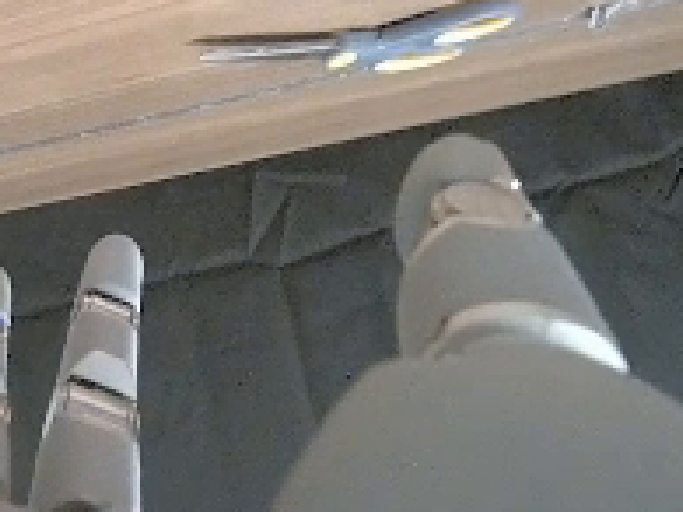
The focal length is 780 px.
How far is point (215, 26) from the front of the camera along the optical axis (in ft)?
1.374

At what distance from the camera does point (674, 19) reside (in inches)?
26.69

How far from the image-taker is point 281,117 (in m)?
0.663

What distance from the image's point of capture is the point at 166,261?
824 millimetres

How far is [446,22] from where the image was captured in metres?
0.493

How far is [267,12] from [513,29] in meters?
0.218

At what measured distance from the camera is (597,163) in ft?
2.878

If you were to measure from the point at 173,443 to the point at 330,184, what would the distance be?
0.986 ft

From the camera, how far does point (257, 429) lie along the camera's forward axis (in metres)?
0.833

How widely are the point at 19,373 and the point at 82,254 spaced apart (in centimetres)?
14.3

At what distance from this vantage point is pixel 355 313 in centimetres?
84.8

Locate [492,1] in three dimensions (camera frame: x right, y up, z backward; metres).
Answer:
(0.074, 0.130, -0.497)

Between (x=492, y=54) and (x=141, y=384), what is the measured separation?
440mm

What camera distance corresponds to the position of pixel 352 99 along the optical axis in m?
0.662

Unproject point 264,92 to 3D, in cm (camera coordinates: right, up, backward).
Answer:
(-5.8, 10.8, -57.7)

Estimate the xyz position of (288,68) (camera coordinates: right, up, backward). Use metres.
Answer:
(-0.038, 0.113, -0.535)
